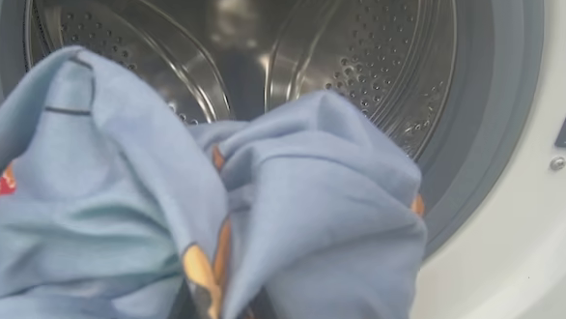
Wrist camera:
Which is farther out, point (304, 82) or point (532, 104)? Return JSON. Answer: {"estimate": "point (304, 82)"}
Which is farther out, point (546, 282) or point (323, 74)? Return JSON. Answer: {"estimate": "point (323, 74)"}
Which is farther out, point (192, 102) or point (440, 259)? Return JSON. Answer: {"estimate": "point (192, 102)"}
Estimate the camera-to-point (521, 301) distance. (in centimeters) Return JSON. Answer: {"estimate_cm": 34.9}
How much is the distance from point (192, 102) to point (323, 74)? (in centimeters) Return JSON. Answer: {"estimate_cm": 17.6}
